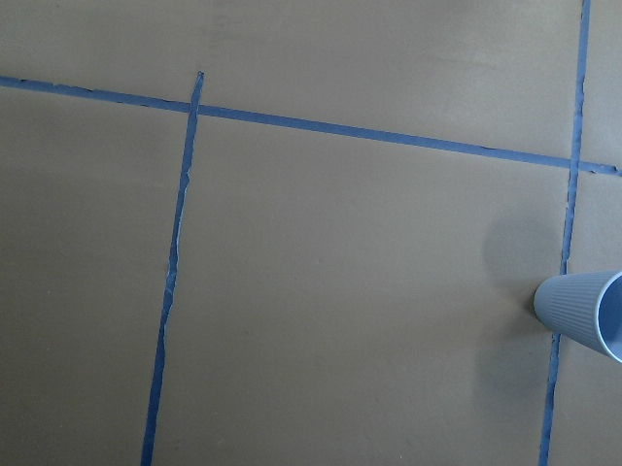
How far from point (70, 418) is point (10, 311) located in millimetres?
117

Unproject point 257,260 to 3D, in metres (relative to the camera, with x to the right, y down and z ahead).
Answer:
(-0.054, 0.025, 0.448)

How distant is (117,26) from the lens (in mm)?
443

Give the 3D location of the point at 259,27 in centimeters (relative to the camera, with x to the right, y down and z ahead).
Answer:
(-5.2, -21.0, 45.6)

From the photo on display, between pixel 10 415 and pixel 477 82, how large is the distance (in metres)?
0.57

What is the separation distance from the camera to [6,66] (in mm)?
432

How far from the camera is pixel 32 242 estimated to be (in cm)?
42.9

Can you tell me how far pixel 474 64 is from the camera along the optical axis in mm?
475

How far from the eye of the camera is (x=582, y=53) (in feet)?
1.60

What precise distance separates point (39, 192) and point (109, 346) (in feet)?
0.53

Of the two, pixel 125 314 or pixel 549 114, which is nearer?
pixel 125 314

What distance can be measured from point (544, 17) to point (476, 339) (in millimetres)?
351

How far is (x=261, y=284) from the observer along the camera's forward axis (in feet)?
1.47

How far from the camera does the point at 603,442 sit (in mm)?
473

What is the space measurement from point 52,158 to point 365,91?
314mm

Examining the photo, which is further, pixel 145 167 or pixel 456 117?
pixel 456 117

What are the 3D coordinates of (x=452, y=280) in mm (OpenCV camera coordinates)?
(145, 46, 465)

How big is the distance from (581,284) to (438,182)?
6.36 inches

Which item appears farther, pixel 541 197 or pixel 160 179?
pixel 541 197

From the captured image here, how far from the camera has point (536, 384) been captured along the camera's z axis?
0.47 m

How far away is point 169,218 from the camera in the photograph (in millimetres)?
441
